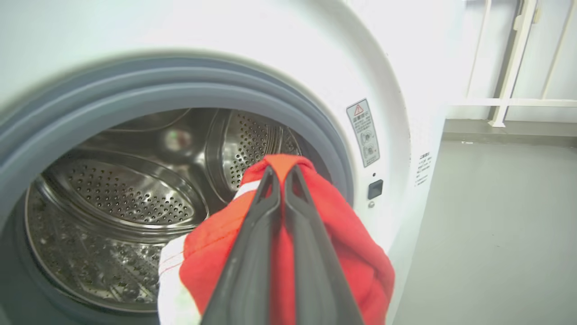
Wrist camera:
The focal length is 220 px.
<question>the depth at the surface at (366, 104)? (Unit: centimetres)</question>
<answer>Approx. 23.1 cm</answer>
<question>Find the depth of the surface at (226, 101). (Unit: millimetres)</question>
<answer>Approx. 165 mm</answer>
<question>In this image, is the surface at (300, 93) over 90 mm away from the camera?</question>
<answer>Yes</answer>
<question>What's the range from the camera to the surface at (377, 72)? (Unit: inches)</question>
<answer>Approx. 8.3 in</answer>
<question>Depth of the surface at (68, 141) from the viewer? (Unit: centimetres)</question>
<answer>Approx. 13.4 cm</answer>
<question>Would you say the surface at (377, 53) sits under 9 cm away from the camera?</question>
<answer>No</answer>
